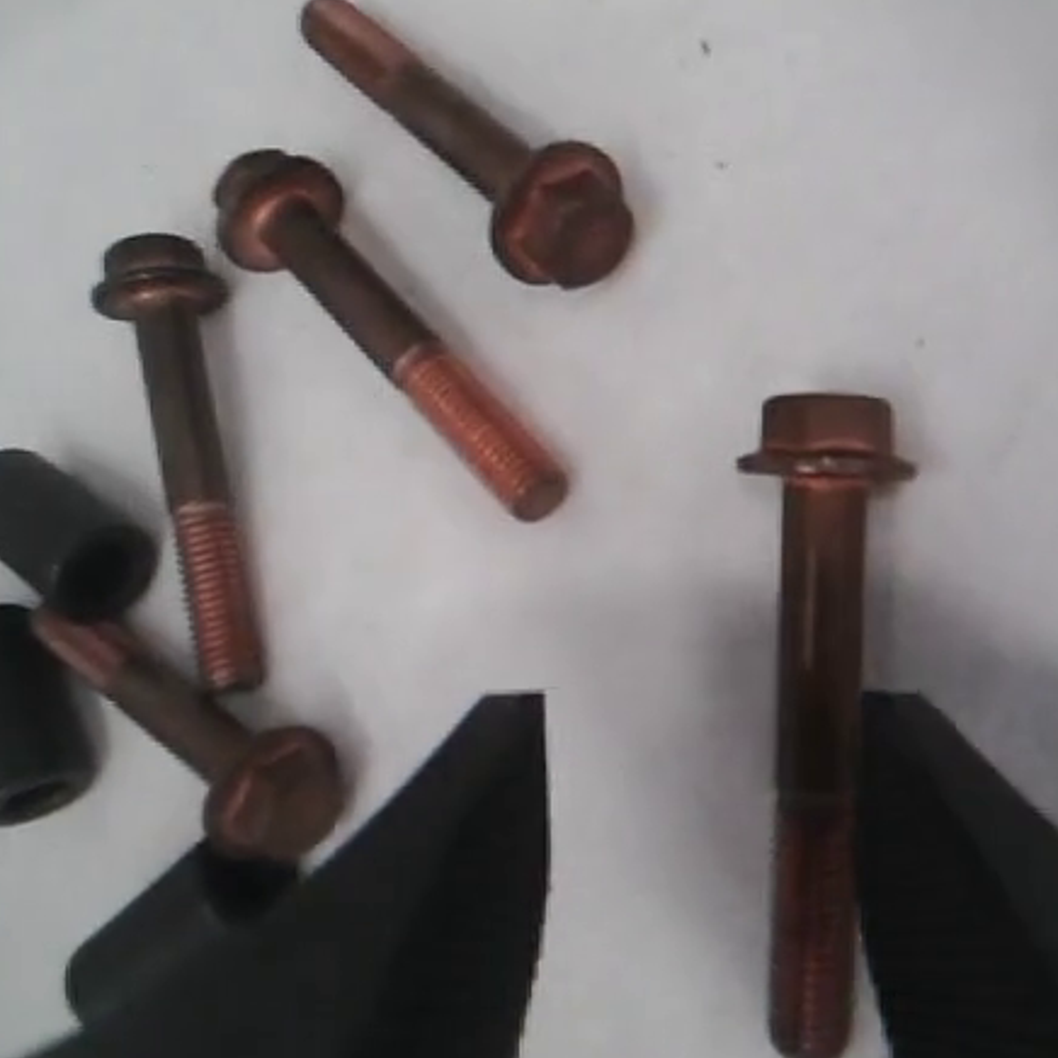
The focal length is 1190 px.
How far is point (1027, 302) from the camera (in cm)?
13.4
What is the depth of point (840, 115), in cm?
14.7
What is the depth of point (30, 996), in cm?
19.4
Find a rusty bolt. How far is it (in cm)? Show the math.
Location: (158, 285)
Endpoints: (142, 236), (263, 656)
Apparent span = √((263 - 142)² + (656 - 236)²) = 437 px
Real span ≈ 6.6 cm
Depth = focal length · real span / apparent span = 1190 · 6.6 / 437 = 18.0 cm
